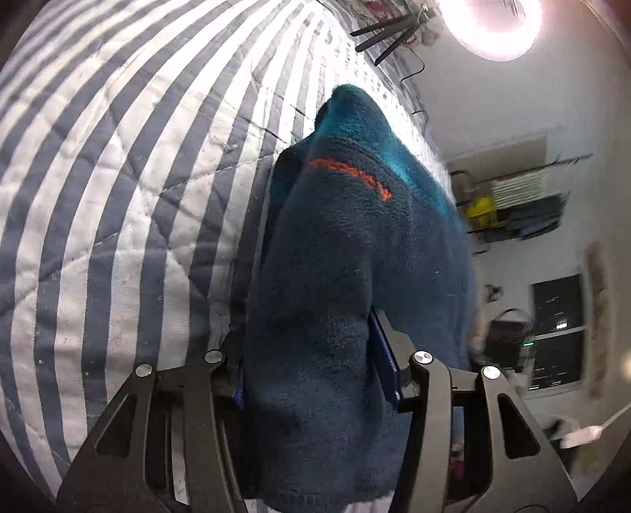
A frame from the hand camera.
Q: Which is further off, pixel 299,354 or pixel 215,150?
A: pixel 215,150
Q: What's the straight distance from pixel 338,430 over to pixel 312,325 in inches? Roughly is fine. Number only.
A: 2
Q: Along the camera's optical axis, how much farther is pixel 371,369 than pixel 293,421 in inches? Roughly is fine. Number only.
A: 1
